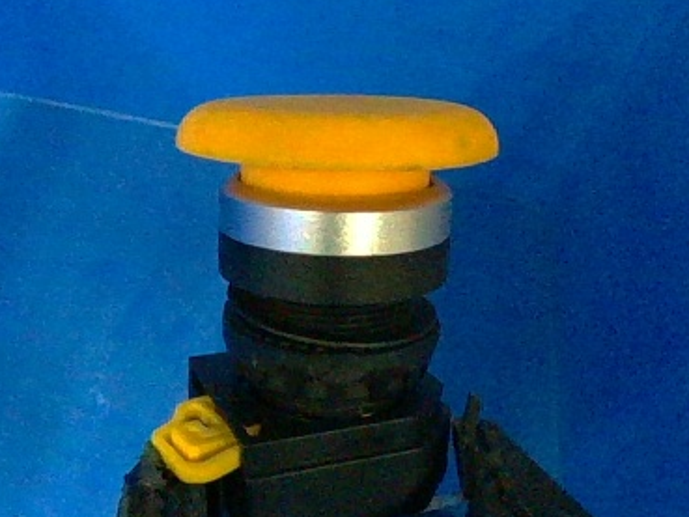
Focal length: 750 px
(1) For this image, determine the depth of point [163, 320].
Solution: 298 mm.
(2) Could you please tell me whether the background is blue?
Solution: Yes, the background is blue.
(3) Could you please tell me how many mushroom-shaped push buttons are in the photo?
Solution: There is one mushroom-shaped push button.
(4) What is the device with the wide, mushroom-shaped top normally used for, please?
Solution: Being pressed to control a machine
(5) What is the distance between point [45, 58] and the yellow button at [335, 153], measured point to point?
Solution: 299 mm.
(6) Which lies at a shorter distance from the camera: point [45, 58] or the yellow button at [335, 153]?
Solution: The yellow button at [335, 153].
